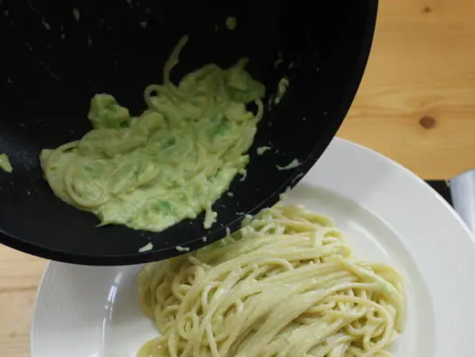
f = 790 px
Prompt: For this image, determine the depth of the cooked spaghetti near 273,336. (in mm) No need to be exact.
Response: 462 mm

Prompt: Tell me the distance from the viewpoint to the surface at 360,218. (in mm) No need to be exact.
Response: 511 mm

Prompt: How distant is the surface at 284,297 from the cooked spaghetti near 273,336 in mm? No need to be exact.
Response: 24 mm

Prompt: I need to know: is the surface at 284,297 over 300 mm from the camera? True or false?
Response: True

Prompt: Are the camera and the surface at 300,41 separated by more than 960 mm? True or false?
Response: False

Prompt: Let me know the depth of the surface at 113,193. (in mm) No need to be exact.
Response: 459 mm

